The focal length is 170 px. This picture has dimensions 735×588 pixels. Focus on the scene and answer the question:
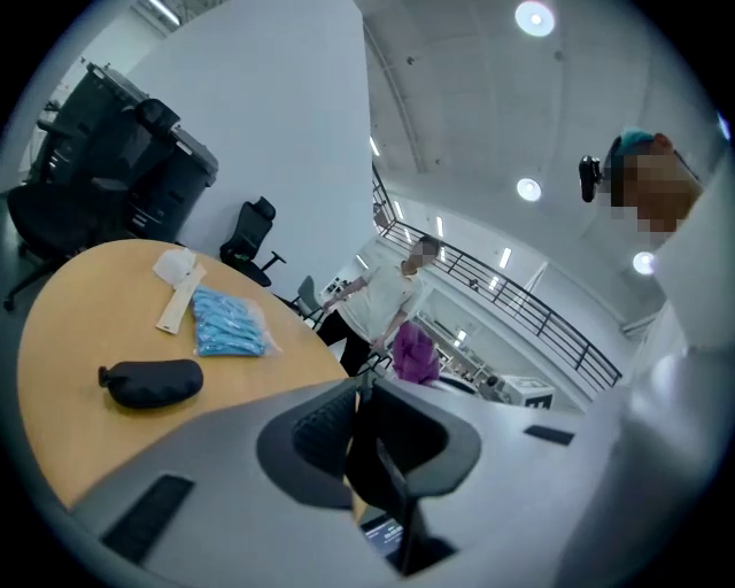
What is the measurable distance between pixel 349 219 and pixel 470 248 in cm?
487.7

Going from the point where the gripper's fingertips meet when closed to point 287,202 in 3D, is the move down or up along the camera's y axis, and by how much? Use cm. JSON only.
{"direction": "up", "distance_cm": 117.2}

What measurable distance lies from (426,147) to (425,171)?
93.2 centimetres

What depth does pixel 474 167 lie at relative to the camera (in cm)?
373.7

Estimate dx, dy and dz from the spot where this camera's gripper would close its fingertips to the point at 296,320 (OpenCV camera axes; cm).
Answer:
(-36.1, 9.5, 75.3)

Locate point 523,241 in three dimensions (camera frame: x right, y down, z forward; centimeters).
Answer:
(407.0, -131.0, 343.5)

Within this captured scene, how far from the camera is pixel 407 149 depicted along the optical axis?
4.844 metres

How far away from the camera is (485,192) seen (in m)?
4.023

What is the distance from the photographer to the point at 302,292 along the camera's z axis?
78.79 inches

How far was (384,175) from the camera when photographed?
250.63 inches

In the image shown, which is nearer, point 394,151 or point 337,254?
point 337,254

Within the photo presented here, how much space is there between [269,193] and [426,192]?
5.309 m

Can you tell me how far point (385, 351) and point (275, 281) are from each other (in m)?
2.004

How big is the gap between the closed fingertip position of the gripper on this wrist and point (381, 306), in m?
1.219

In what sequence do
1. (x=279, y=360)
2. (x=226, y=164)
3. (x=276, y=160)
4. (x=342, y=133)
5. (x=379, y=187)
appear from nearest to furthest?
(x=279, y=360), (x=226, y=164), (x=276, y=160), (x=342, y=133), (x=379, y=187)

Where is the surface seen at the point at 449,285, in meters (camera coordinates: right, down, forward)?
(2.026, -0.173, 3.877)

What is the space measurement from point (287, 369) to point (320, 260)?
253.5 centimetres

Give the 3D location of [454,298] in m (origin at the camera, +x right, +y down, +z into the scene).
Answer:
(2.094, 0.126, 3.777)

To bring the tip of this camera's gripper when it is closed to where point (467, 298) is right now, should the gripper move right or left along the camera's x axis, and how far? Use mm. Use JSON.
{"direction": "right", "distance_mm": 2344}

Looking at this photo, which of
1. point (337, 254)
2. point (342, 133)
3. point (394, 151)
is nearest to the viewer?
point (342, 133)

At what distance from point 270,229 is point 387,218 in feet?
14.095

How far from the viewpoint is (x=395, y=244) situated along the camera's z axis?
16.141 ft

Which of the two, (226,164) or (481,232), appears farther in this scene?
(481,232)

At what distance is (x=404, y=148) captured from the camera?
487.1 centimetres

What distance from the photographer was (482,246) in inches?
206.04

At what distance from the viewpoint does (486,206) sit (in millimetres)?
4031

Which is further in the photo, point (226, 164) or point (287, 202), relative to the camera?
point (287, 202)
